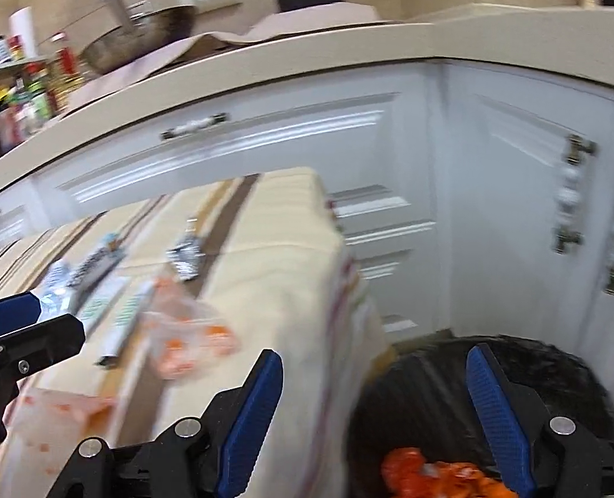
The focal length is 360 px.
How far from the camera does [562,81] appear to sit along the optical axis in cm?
24.7

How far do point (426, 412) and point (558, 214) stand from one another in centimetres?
25.7

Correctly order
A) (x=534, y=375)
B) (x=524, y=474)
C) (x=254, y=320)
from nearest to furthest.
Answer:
(x=524, y=474)
(x=254, y=320)
(x=534, y=375)

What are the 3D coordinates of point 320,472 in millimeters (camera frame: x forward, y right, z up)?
(211, 3, -150)

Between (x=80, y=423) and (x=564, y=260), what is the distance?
447 millimetres

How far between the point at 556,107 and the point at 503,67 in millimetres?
113

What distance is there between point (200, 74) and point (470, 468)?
2.080ft

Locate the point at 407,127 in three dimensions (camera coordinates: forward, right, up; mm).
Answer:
(584, 167, 214)

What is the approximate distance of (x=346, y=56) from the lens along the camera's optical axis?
0.502 m

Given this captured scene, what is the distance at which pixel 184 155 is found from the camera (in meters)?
0.593

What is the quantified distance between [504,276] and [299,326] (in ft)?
1.267

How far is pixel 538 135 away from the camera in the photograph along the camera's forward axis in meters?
0.318

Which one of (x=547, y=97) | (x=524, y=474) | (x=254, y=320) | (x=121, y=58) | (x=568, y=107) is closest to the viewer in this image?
(x=524, y=474)

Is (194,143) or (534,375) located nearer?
(534,375)

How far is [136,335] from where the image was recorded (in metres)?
0.239

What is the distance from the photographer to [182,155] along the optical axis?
0.593 metres

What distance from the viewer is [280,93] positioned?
0.545 m

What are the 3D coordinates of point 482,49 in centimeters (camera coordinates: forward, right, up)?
(34.6, 19.7, 24.5)

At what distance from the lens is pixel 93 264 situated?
312mm

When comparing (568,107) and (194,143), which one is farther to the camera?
(194,143)

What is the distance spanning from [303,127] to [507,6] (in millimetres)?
471

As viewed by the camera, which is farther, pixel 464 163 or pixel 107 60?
pixel 107 60

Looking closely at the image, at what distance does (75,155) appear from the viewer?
0.566m
